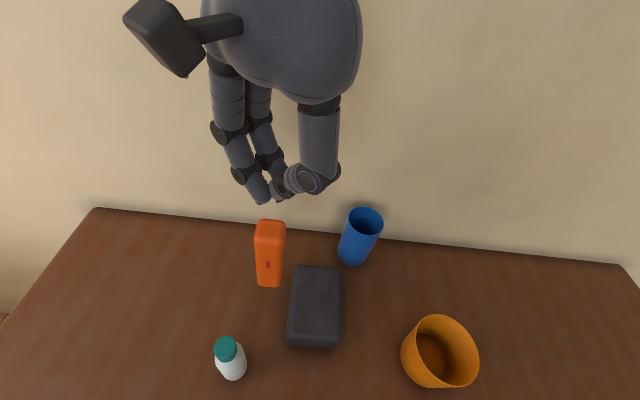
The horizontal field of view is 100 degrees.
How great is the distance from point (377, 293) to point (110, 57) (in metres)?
0.572

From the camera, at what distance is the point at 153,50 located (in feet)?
0.360

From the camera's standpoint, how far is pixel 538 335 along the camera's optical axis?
53.2cm

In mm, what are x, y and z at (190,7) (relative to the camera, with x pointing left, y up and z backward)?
(147, 218, -304)

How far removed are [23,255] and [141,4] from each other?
1047 mm

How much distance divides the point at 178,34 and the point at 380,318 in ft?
1.723

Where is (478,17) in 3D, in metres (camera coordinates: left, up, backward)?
(-0.178, 0.205, -0.301)

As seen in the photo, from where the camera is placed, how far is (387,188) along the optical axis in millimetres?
511

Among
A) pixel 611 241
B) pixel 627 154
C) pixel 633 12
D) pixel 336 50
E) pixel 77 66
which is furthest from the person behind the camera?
pixel 611 241

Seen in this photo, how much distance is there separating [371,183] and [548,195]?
33.9cm

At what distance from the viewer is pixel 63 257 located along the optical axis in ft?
1.644

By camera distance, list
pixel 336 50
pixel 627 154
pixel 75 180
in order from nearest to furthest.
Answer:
pixel 336 50
pixel 627 154
pixel 75 180

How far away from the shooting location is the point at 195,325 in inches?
18.03

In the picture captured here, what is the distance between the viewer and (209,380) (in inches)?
16.20

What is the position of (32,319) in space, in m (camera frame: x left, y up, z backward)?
(0.461, -0.192, -0.431)

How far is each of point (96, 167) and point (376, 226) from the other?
0.540 metres

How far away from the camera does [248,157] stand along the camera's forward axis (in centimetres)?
24.3

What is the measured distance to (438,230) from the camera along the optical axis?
1.991 feet

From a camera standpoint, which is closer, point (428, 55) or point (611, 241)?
point (428, 55)

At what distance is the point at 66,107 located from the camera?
405 millimetres

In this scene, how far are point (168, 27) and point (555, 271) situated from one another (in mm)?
856

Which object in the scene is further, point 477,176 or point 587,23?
point 477,176

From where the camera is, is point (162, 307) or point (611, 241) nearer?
point (162, 307)
